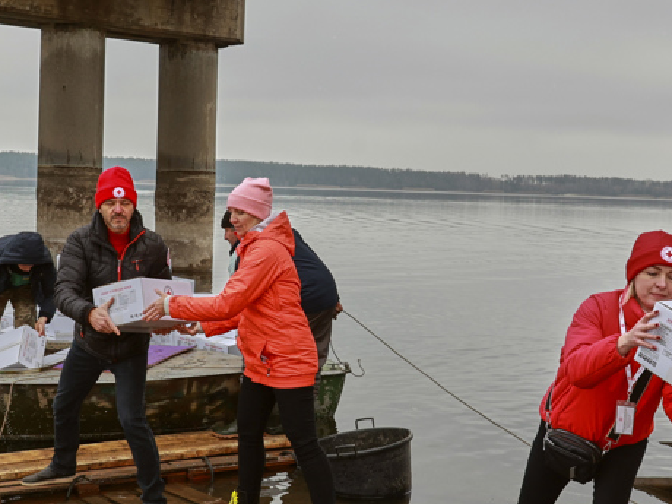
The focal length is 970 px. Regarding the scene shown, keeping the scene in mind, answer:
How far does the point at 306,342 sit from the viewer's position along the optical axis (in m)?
5.47

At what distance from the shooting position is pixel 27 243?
7.79 m

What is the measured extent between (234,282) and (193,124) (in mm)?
14926

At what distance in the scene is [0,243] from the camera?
25.1 ft

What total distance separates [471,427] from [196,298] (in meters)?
5.51

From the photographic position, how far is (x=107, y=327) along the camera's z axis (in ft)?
19.1

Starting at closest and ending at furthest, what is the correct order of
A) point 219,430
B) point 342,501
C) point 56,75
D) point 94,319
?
point 94,319 → point 342,501 → point 219,430 → point 56,75

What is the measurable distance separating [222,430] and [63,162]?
37.6ft

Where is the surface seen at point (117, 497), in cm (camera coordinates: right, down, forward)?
(-152, 172, 672)

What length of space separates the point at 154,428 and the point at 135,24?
39.0 feet

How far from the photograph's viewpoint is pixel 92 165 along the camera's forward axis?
19.0m

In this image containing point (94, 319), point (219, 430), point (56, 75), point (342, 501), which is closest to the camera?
point (94, 319)

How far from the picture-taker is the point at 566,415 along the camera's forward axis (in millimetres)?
4168

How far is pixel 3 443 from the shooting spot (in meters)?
8.61

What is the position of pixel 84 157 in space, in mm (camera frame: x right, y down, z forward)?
(-4915, -1841, 18941)

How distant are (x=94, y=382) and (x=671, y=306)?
156 inches

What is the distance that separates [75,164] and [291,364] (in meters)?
14.5

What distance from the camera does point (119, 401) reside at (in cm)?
612

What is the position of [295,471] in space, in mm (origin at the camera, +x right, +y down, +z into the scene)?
(-336, 1836, 8052)

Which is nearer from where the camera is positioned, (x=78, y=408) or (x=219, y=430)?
(x=78, y=408)

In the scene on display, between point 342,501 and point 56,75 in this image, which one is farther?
point 56,75

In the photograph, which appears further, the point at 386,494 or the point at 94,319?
the point at 386,494

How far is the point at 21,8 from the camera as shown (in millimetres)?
17348
